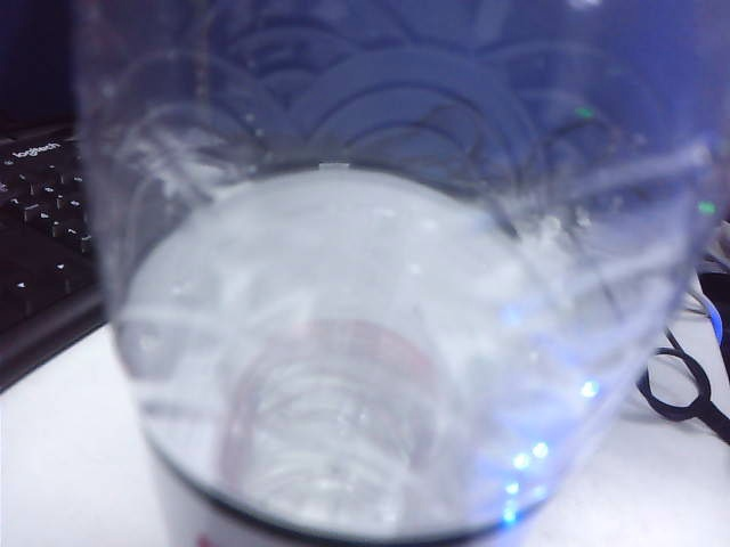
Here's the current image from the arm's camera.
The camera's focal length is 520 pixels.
The distance from the camera to the point at column 61, row 366 is 203 mm.
The distance from the camera to the point at column 30, row 229 is 237 mm.
The distance from the camera to the point at column 99, row 382 is 199 mm.
The distance from the camera to the point at column 145, row 513 is 161 mm.
